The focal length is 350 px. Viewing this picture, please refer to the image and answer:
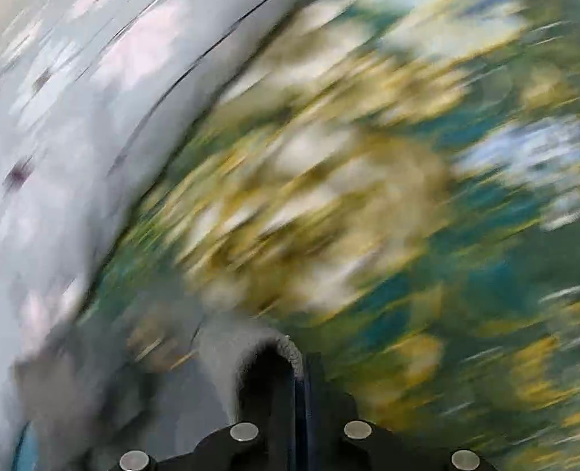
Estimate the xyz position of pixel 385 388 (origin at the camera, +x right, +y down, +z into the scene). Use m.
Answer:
(0.067, 0.106, 0.223)

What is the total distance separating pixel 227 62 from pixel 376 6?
0.184 metres

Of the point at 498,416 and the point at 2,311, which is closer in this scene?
the point at 498,416

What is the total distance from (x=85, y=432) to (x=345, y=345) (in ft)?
0.891

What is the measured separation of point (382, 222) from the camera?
0.860ft

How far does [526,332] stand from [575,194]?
0.129m

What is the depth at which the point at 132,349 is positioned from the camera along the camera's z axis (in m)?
0.285

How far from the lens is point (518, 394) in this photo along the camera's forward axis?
0.196 m

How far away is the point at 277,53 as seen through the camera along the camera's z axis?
0.344 metres

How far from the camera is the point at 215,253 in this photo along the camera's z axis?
0.290 m

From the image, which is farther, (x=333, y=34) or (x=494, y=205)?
(x=333, y=34)

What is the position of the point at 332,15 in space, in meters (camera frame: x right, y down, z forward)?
(0.047, -0.255, 0.344)

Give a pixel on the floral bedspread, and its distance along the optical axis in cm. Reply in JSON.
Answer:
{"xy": [436, 200], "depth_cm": 25.6}

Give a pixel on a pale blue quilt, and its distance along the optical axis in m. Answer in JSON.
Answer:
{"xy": [26, 109], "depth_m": 0.412}

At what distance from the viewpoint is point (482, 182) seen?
251mm

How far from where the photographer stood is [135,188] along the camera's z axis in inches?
12.23

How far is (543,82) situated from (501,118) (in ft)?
0.264

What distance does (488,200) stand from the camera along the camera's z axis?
245mm

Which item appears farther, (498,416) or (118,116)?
(118,116)
